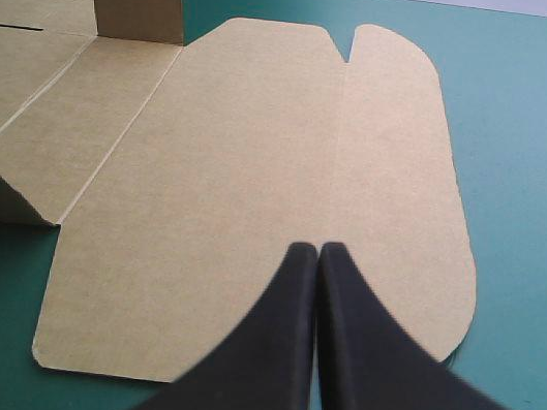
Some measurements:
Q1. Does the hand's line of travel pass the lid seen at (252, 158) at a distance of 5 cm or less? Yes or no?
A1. No.

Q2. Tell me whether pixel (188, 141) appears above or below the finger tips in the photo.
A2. Above.

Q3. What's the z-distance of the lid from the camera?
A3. 41.3 cm.

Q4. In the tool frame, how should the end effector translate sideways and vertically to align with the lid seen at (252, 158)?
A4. Left 5.0 cm, down 8.4 cm.

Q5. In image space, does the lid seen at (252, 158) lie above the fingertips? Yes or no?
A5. Yes.

